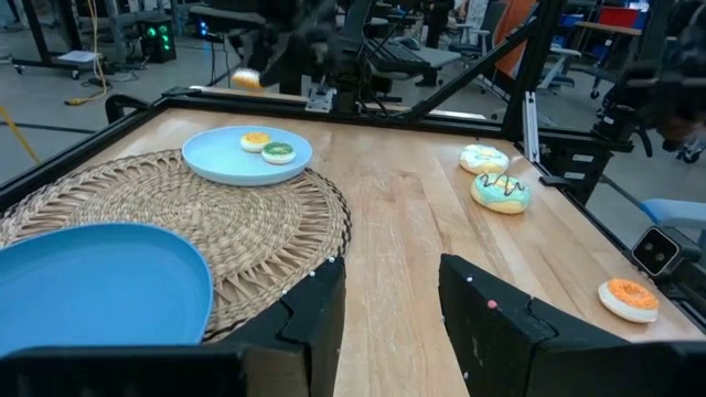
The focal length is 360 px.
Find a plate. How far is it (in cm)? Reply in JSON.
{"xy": [226, 161], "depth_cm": 51.7}
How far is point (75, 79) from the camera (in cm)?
332.8
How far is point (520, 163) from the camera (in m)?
0.658
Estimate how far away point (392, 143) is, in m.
0.673
